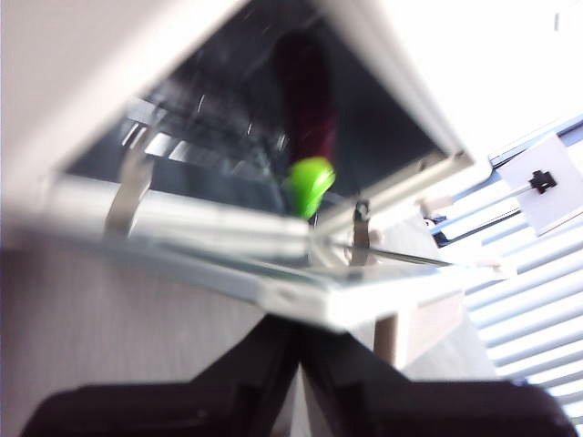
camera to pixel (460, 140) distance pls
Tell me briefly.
28.3cm from the camera.
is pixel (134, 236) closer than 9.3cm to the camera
no
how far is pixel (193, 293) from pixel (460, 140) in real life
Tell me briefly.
About 21.8cm.
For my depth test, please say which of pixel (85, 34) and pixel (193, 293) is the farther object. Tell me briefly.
Pixel (193, 293) is deeper.
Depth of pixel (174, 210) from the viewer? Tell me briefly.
Maybe 24.0cm.
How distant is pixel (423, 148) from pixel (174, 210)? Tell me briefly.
Approximately 21.7cm.
